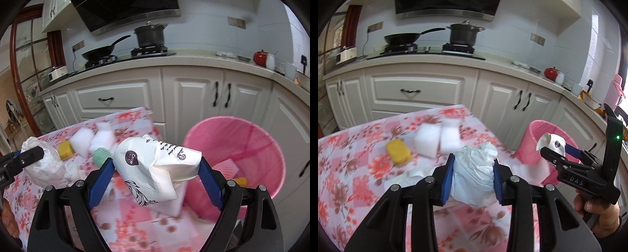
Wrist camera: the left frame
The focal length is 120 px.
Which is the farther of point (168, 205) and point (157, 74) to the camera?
point (157, 74)

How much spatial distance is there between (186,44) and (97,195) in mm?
1136

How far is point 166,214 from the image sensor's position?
0.557 feet

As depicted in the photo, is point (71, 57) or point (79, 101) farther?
point (71, 57)

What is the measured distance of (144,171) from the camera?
0.298 ft

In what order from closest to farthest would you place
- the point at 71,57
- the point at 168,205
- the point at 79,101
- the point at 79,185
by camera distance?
the point at 79,185
the point at 168,205
the point at 79,101
the point at 71,57

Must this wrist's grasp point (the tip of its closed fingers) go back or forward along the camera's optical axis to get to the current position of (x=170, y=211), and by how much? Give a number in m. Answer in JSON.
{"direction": "forward", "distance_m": 0.020}

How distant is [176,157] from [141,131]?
0.285 metres

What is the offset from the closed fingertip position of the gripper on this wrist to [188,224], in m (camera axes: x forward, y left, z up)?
(0.021, -0.055, -0.129)

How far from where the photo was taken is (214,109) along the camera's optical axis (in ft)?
1.822

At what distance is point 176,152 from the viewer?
99 mm

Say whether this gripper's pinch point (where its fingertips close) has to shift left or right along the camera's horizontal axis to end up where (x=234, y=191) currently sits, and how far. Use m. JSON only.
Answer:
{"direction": "right", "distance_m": 0.051}

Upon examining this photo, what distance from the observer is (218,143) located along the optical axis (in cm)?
31.6

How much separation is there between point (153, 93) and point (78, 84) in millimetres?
567

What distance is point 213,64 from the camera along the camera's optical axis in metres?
0.404

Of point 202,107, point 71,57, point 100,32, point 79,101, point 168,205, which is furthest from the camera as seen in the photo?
point 71,57

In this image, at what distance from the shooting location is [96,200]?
2.65 inches

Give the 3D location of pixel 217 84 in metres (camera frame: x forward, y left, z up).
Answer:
(0.474, -0.287, 0.198)

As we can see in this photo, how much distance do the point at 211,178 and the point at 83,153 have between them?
0.327 metres

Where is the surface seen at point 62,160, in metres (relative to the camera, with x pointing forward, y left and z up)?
(0.289, 0.300, -0.105)

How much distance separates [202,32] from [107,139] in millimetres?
1084

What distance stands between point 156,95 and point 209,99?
271 mm

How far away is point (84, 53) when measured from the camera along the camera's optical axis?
0.703 metres

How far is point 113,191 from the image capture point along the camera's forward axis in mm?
216

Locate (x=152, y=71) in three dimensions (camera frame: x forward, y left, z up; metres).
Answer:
(0.526, 0.015, 0.268)

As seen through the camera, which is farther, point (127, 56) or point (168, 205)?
point (127, 56)

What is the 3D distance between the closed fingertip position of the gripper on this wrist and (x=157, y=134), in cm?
23.6
